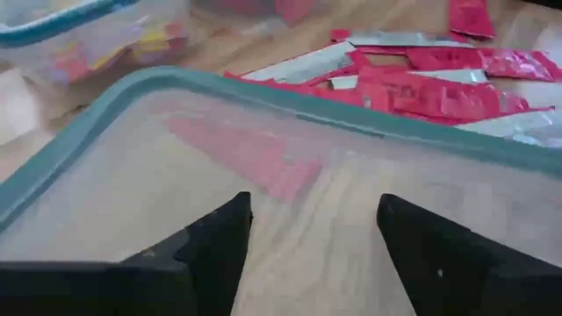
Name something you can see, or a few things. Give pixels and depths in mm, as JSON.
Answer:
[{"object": "packets", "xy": [421, 83], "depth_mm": 208}]

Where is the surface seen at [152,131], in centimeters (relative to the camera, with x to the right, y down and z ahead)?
(-9.0, -2.0, 19.4)

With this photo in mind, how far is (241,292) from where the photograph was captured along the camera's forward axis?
5.42 inches

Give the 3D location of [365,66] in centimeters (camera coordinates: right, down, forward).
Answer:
(6.4, -7.4, 22.2)

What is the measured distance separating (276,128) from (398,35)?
14.2 centimetres

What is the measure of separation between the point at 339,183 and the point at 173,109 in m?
0.128

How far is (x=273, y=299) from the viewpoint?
0.445ft

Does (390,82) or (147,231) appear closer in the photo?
(147,231)

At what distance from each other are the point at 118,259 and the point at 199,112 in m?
0.104

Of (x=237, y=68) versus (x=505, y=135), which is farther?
(x=237, y=68)

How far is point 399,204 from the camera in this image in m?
0.094

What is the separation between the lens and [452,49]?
22.6 cm

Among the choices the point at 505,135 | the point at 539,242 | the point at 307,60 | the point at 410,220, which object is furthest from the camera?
the point at 307,60

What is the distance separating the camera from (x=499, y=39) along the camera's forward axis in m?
0.234

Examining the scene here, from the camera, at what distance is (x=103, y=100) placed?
204 mm

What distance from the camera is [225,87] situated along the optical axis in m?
0.206

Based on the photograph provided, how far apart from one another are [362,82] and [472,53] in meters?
0.096

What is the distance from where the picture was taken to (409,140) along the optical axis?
0.593 feet
